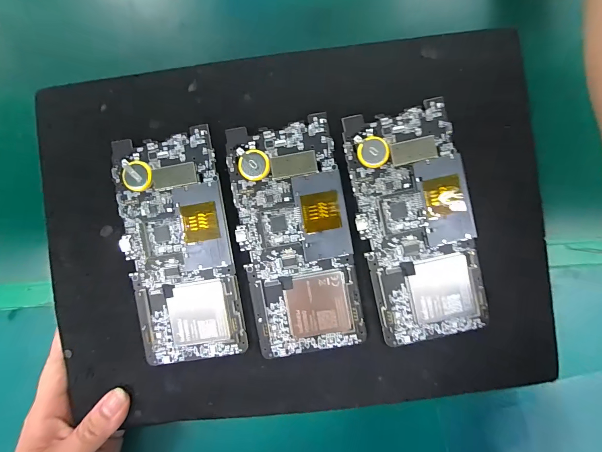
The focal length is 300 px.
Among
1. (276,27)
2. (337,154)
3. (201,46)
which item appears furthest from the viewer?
(276,27)

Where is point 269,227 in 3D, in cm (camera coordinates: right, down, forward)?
(-2.2, 0.1, 20.3)

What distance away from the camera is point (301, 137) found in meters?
0.201

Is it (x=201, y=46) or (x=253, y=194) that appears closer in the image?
(x=253, y=194)

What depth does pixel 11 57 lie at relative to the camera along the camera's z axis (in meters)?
0.290

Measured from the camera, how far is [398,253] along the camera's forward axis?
7.98 inches

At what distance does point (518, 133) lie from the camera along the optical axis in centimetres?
21.0

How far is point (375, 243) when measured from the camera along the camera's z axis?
7.98 inches

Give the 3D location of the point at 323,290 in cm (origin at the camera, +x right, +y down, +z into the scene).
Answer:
(1.5, 4.4, 20.1)

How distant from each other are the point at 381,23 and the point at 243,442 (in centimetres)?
81.6

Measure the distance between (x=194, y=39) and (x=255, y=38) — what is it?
0.466 feet

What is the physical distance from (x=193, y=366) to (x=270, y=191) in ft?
0.441

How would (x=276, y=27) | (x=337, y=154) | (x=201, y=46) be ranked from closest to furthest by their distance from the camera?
1. (x=337, y=154)
2. (x=201, y=46)
3. (x=276, y=27)

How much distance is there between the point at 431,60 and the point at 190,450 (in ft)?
1.236

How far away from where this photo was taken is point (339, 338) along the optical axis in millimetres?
204

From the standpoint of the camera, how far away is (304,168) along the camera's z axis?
7.82 inches

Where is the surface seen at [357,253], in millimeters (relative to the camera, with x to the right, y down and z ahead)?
(39, 19, 204)

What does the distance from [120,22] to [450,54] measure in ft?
1.623

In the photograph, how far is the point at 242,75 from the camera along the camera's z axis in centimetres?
20.8

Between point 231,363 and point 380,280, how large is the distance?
4.65 inches

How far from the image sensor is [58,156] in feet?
0.705

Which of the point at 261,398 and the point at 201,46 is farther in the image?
the point at 201,46

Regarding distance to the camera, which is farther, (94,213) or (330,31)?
(330,31)
